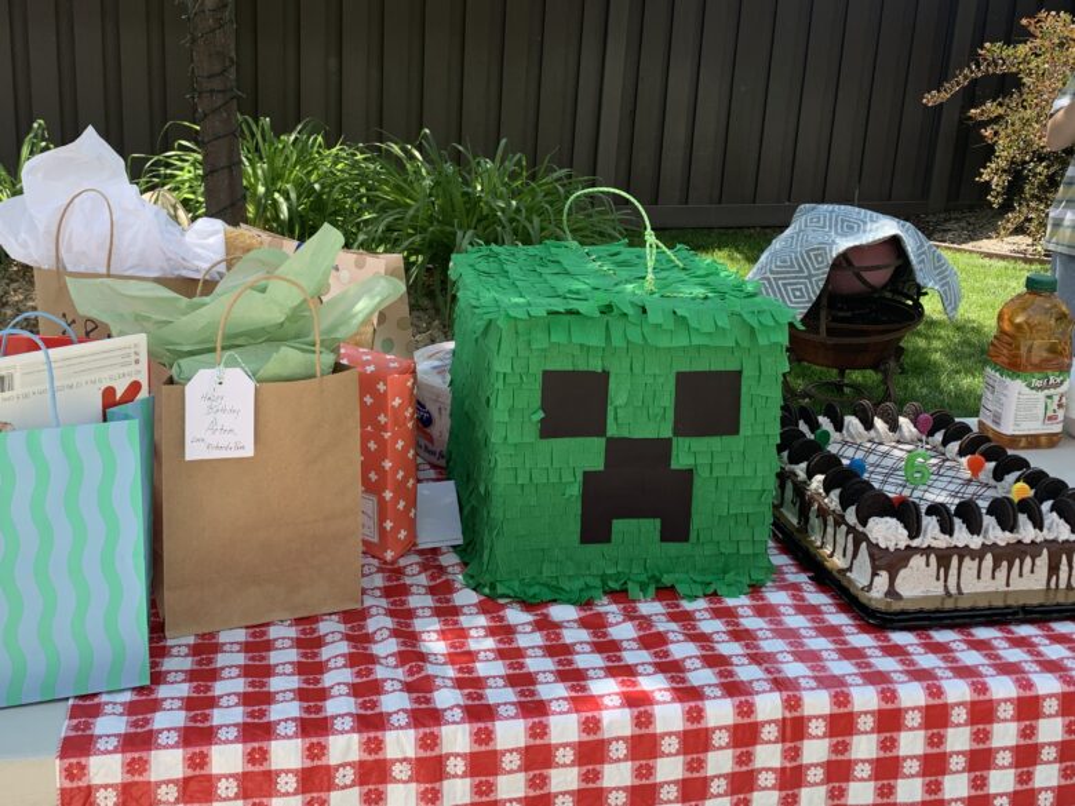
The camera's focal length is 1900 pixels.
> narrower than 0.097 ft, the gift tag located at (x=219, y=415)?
no
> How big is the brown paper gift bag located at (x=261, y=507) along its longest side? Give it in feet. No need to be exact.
1
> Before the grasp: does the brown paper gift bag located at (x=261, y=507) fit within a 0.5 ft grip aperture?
no
